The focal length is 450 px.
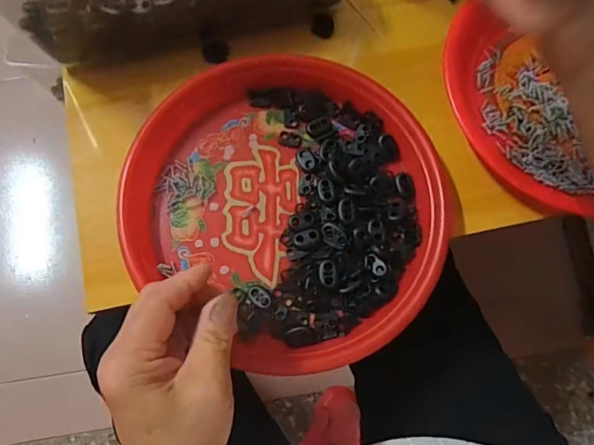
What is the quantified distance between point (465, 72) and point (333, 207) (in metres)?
0.17

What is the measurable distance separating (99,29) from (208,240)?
0.18 m

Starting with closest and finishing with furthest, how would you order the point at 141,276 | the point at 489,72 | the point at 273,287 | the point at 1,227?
the point at 141,276, the point at 273,287, the point at 489,72, the point at 1,227

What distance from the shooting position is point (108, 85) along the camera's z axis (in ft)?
1.25

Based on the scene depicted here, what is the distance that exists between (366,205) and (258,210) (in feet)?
0.27

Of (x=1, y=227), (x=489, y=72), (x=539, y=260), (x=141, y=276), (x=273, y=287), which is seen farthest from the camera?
(x=1, y=227)

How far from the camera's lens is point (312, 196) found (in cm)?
35.3

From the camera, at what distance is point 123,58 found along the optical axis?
0.37 m

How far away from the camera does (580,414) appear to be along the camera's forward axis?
33.89 inches

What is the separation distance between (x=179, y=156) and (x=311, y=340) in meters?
0.18

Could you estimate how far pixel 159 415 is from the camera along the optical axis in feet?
0.67

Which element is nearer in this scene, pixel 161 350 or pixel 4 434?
pixel 161 350

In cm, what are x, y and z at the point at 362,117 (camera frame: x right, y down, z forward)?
(5.4, -8.6, 37.4)

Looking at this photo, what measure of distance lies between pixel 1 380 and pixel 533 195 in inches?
44.81

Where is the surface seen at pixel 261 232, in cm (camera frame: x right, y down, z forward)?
(-2.8, 0.8, 34.7)

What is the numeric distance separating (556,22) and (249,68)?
0.22 metres

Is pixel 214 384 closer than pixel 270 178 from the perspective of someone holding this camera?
Yes

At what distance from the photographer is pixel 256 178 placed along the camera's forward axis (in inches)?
14.10

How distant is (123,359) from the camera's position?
21.0cm

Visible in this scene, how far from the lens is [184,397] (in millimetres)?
211

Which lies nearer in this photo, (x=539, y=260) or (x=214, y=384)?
(x=214, y=384)

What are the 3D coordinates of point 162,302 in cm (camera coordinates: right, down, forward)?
(-6.9, 4.1, 22.8)

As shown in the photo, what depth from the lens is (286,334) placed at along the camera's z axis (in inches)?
12.71
